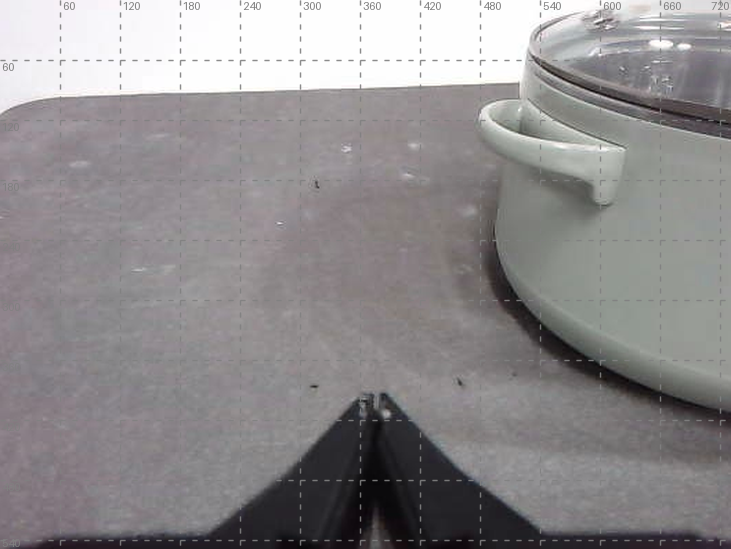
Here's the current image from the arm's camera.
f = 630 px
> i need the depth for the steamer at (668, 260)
248 millimetres
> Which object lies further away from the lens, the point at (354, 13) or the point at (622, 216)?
the point at (354, 13)
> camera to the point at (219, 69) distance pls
752 millimetres
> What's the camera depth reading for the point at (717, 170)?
224 millimetres
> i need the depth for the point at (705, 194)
230 millimetres
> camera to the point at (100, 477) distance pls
263 millimetres
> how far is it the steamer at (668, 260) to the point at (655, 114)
57 millimetres
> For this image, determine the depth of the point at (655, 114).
235 millimetres
